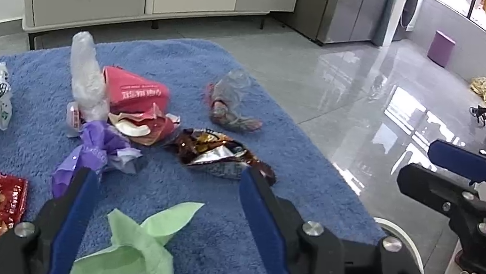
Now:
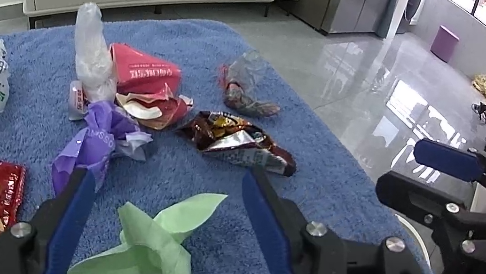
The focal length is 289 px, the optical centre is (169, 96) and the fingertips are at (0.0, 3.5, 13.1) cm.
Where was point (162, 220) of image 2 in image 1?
[148, 226]
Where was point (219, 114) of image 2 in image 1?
[202, 131]
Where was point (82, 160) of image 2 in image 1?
[77, 173]
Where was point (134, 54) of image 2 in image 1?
[125, 77]
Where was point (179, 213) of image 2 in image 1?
[163, 220]
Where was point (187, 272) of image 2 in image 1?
[169, 271]
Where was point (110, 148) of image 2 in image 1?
[103, 162]
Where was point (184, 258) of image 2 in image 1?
[166, 259]
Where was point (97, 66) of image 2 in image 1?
[91, 88]
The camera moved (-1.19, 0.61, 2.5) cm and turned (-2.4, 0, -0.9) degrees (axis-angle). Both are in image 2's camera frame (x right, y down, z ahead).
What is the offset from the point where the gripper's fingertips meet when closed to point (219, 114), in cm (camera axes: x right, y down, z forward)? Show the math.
Same point in image 1: (202, 131)
Lens distortion: small
Corrected for the turn = (202, 131) rotated by (2.4, 0, 0.9) degrees = (201, 119)
Parallax in x = 201 - 219 = -18 px
Pixels from centre = 201 - 169 = 32 px
Depth = (focal length · move right - pixels from centre · move ahead) / parallax = (289 · (-1.19) - 32 · 2.5) / (-18) = (-343.91 - 80) / (-18) = -423.91 / (-18) = 23.6 cm
Right of the camera = (x - centre x) · depth / focal length = (219 - 169) · 23.6 / 289 = 4.1 cm
Down from the camera = (y - centre y) · depth / focal length = (114 - 96) · 23.6 / 289 = 1.5 cm
Offset = (right, down, depth) - fingertips = (4.1, 1.5, 23.6) - (0.0, 3.5, 13.1) = (4.1, -2.0, 10.5) cm
Between the fingers? no
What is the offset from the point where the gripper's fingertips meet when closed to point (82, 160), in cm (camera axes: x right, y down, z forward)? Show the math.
Same point in image 1: (77, 173)
Lens distortion: small
Corrected for the turn = (77, 173) rotated by (2.4, 0, 0.9) degrees = (77, 159)
Parallax in x = 77 - 82 = -5 px, too small to triangulate
Depth ≈ 18.7 cm
Right of the camera ≈ -5.9 cm
Down from the camera ≈ 4.4 cm
Offset = (right, down, depth) - fingertips = (-5.9, 4.4, 18.7) - (0.0, 3.5, 13.1) = (-5.9, 0.9, 5.6) cm
Between the fingers? no
